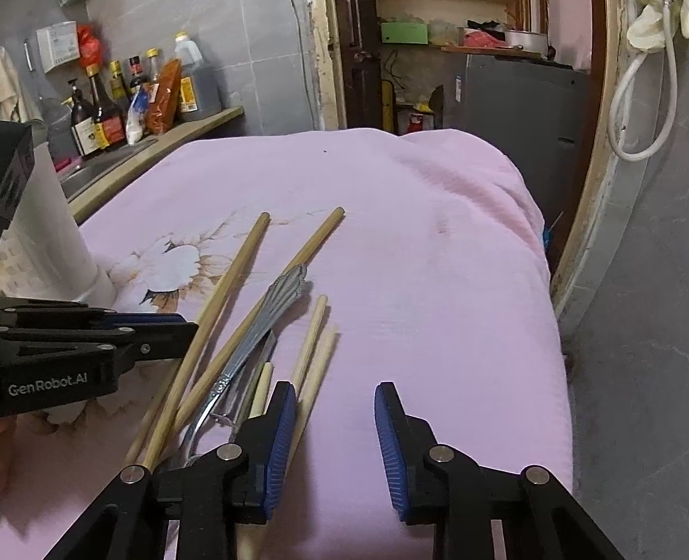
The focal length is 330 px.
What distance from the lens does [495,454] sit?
0.336 ft

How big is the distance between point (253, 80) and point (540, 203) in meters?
1.057

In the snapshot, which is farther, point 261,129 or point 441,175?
point 261,129

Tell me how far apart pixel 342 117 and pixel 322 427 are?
2.561ft

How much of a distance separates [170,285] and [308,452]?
0.151 m

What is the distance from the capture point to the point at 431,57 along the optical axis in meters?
1.543

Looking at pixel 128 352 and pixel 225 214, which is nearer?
pixel 128 352

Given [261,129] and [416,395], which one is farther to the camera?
[261,129]

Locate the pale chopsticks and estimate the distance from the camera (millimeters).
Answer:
(314, 335), 155 millimeters

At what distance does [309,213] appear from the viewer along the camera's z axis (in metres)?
0.249

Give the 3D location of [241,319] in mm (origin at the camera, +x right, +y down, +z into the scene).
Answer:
(-57, 21, 172)

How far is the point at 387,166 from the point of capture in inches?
11.57

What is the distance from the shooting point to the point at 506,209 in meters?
0.221

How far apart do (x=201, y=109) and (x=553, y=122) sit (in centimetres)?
108.5

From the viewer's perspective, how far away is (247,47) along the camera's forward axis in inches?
24.47

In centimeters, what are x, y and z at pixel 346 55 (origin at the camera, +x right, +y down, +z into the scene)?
(1.3, -59.0, 70.5)

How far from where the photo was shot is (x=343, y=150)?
1.101ft

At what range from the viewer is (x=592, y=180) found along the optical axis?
0.645 metres
